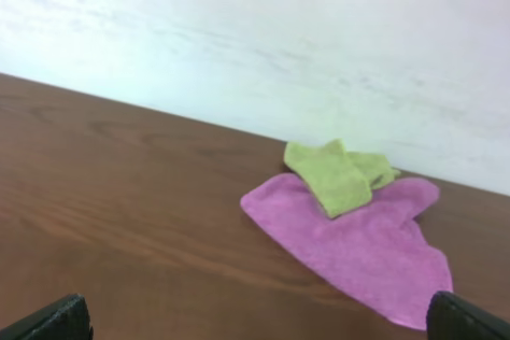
**Question:** left or right of the jaws: the purple cloth near <365, 249>
Format: JSON
**Answer:** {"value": "right"}

**Question:** how far till the fingertips are even with the purple cloth near <365, 249>
In cm, please. Format: JSON
**Answer:** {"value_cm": 32.1}

**Question:** Does the TCP fall short of the green cloth near <340, 173> after 90 cm along its heading? Format: JSON
**Answer:** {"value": false}

**Question:** Does the green cloth near <340, 173> lie on the left-hand or right-hand side of the gripper? Format: JSON
**Answer:** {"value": "right"}

